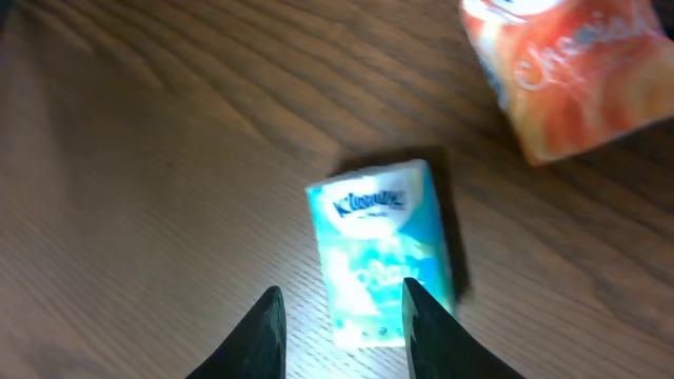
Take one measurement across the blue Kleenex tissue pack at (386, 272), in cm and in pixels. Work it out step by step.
Actual size: about 7.4 cm
Edge pixels: (367, 169), (400, 346)
Size in the image = sqrt((400 - 367)^2 + (346 - 169)^2) = 180 px
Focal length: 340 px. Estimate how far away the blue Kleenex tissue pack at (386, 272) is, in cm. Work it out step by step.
Distance = focal length * actual size / size in the image = 340 * 7.4 / 180 = 14.0 cm
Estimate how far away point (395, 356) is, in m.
0.168
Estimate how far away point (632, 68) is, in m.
0.109
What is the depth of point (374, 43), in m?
0.165
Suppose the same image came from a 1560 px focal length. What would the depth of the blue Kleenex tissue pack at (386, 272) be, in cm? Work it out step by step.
Distance = focal length * actual size / size in the image = 1560 * 7.4 / 180 = 64.1 cm
